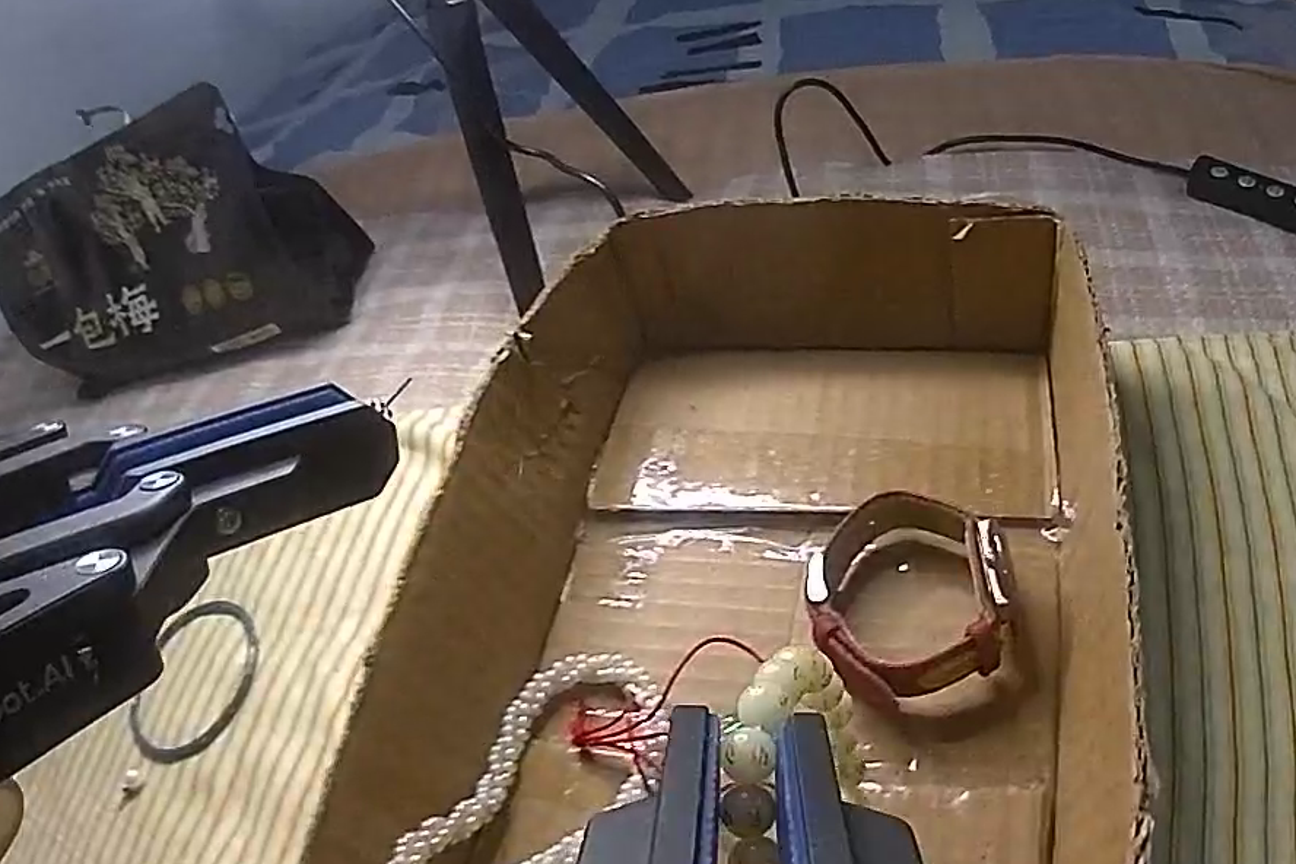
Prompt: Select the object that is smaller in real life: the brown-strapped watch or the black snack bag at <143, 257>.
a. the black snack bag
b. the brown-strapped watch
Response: b

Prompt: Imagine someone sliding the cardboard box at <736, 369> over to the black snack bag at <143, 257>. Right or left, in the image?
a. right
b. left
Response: b

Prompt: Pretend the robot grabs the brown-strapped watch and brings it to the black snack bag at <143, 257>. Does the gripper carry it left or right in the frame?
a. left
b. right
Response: a

